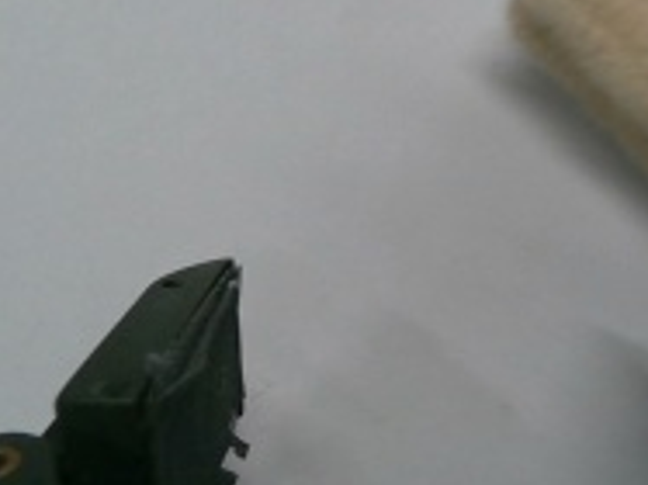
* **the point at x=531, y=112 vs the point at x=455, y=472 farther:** the point at x=531, y=112
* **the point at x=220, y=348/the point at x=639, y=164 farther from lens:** the point at x=639, y=164
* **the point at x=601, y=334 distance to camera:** 11.4 cm
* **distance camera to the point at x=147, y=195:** 14.6 cm
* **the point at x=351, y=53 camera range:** 15.8 cm
